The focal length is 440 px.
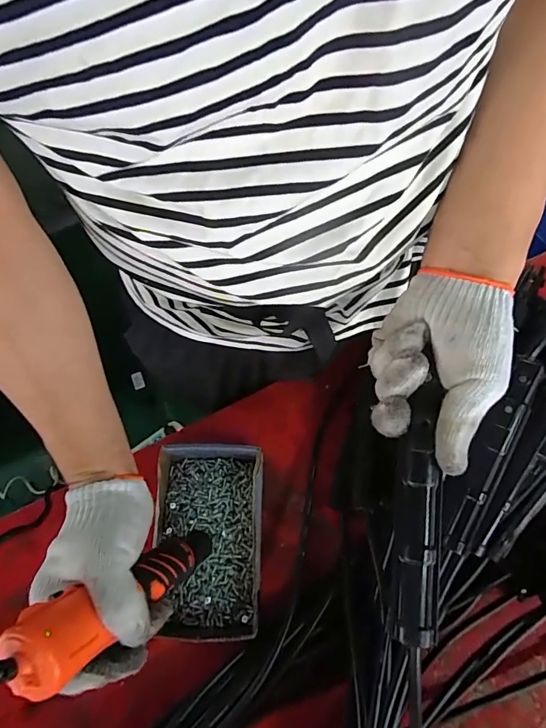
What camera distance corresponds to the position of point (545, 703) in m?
0.470

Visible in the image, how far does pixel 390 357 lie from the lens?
1.046 feet

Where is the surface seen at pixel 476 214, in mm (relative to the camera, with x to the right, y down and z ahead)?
(144, -105, 313)

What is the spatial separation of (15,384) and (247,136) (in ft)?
0.813

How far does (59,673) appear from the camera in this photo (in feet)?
0.858

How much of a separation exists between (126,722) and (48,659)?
0.257 meters

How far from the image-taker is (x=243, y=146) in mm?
240

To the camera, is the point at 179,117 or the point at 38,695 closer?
the point at 179,117

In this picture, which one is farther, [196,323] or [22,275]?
[196,323]

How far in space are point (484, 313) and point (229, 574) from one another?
392 mm

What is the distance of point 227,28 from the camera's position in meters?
0.174

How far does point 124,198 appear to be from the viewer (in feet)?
0.906

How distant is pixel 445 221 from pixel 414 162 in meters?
0.067

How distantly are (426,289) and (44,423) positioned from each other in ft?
1.010

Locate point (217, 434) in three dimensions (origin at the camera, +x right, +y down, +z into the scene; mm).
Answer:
(-74, 95, 592)

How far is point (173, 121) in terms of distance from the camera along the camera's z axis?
21.2 centimetres

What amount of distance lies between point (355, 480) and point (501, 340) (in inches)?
10.86

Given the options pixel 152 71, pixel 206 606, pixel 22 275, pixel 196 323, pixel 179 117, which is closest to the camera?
pixel 152 71

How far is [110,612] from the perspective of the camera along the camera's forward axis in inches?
11.40

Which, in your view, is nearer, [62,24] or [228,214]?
[62,24]

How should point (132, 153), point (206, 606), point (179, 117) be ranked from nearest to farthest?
point (179, 117) < point (132, 153) < point (206, 606)

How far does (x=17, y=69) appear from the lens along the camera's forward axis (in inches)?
6.94

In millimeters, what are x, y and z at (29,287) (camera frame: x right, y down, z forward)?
(-186, -58, 338)
